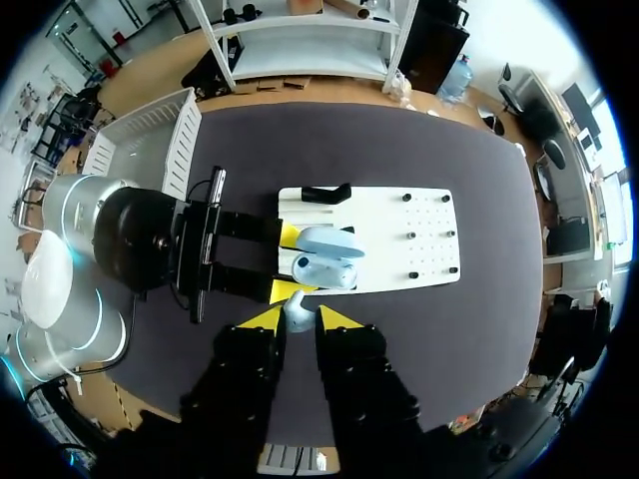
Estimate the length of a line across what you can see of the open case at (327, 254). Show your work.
Real size ≈ 4.2 cm
Opposite edges: (322, 286), (332, 227)
Size in the image = √((332 − 322)² + (286 − 227)²) = 60 px
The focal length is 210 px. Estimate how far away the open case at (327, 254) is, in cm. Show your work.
Depth = focal length × real size ÷ size in the image = 210 × 4.2 ÷ 60 = 14.7 cm
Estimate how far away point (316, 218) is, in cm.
30.6
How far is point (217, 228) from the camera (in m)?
0.153
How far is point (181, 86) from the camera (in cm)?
137.8
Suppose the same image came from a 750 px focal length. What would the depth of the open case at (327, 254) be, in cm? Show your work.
Depth = focal length × real size ÷ size in the image = 750 × 4.2 ÷ 60 = 52.5 cm
